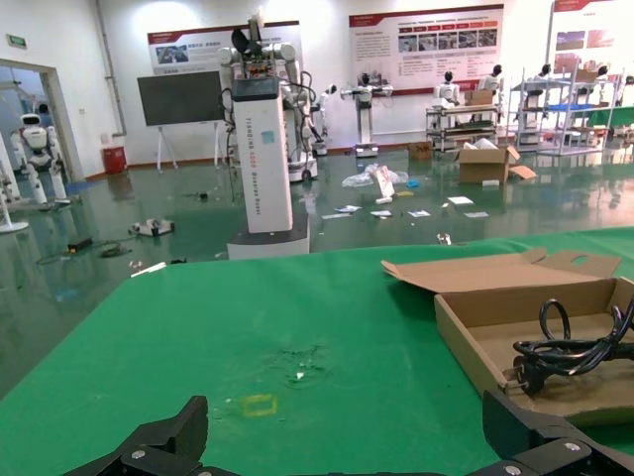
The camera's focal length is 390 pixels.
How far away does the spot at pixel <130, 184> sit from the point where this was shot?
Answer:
That's 18.3 feet.
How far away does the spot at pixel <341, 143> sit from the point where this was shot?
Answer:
That's 20.7 feet.
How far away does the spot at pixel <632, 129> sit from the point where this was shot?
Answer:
That's 17.4 feet.
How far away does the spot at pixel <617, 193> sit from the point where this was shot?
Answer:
That's 11.7 feet.
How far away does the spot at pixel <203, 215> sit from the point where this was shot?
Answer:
That's 13.1 feet.
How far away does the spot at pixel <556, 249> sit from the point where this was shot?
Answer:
That's 2.4 feet.
